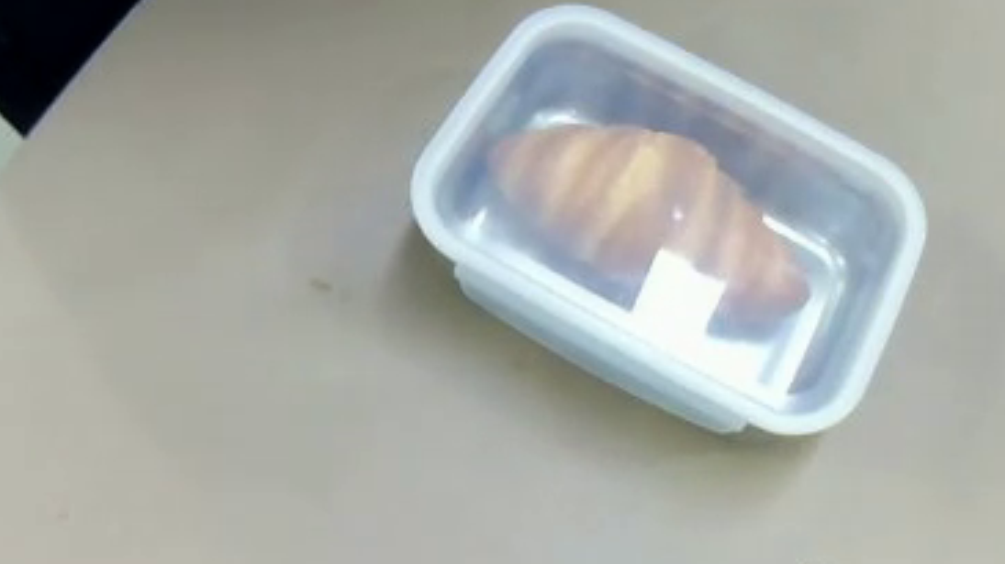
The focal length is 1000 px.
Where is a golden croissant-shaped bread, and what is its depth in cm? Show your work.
Location: (615, 193)
Edges: (489, 163), (790, 250)
Span in the image = sqrt((790 - 489)^2 + (250 - 163)^2) = 313 px
Physical span: about 13.4 cm
Distance = focal length * physical span / span in the image = 1000 * 13.4 / 313 = 42.8 cm
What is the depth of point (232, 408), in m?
0.40
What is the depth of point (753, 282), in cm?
41.4
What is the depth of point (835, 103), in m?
0.48
